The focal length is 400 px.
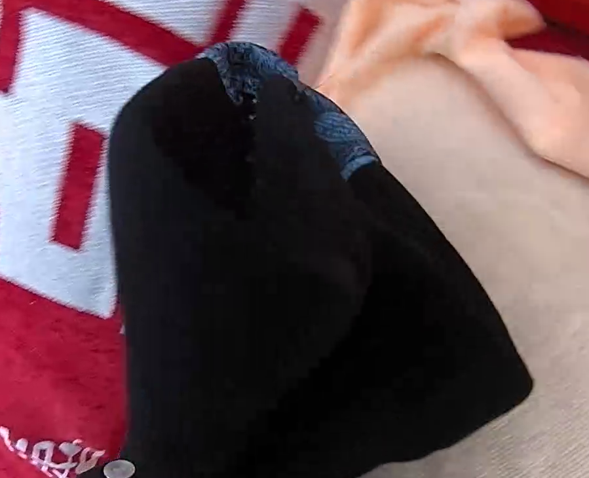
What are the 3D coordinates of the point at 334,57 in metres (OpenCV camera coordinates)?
(0.025, -0.097, 0.200)

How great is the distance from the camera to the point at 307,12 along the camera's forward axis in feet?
0.584

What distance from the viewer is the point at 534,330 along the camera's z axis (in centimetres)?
12.6

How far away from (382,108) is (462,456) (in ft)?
0.545

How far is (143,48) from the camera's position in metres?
0.155

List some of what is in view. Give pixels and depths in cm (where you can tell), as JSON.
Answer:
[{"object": "peach cloth", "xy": [510, 60], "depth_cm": 11.9}, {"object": "pants", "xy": [267, 270]}]

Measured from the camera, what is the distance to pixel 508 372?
0.355 feet

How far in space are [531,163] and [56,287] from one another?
26.3 cm

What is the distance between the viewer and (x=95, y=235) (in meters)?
0.206

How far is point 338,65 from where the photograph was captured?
201mm

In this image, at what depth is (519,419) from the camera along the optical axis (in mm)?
120

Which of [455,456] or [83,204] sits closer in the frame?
[455,456]

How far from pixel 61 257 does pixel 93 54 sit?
0.399ft

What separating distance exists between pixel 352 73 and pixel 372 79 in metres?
0.012

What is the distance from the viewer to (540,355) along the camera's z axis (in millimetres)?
122

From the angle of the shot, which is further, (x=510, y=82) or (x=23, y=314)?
(x=23, y=314)

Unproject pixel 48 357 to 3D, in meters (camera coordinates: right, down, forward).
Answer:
(-0.182, 0.087, 0.251)
